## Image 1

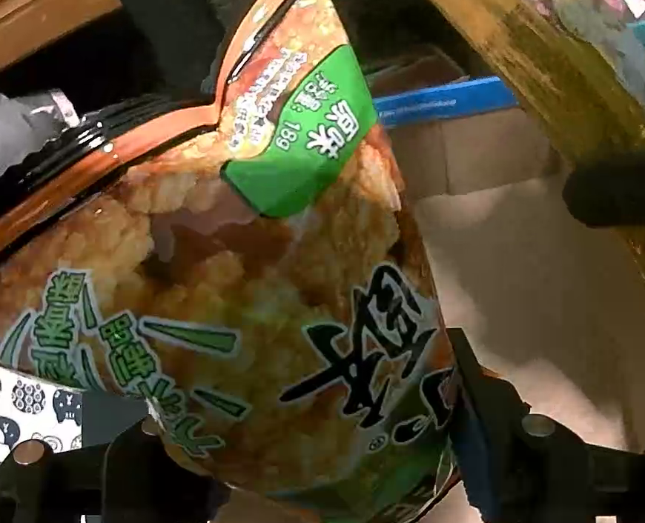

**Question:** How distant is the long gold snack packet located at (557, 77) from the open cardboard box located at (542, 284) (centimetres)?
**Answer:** 22.6 cm

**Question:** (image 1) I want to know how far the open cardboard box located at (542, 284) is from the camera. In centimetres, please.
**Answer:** 29.4 cm

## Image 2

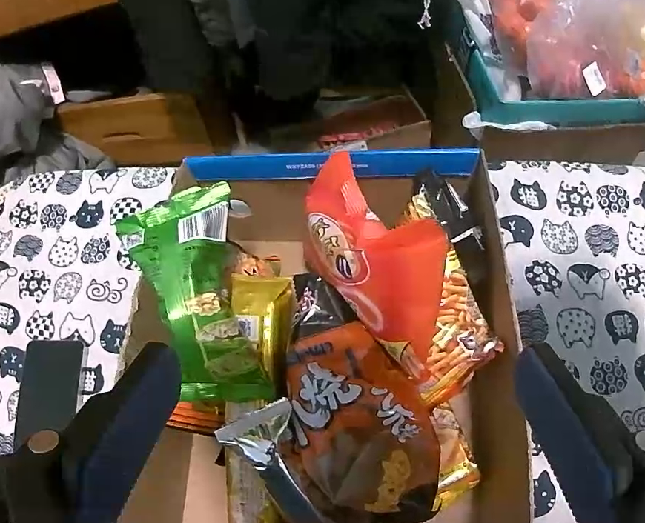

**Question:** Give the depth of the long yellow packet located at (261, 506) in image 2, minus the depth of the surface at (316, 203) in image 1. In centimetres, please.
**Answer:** 20.1 cm

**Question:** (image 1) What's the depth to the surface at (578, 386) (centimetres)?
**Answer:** 25.5 cm

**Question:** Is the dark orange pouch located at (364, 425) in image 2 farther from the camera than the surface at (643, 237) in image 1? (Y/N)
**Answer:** Y

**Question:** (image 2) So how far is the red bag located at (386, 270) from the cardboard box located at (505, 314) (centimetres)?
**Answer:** 7.9 cm

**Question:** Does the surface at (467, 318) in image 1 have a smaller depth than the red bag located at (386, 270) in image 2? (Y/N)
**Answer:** N

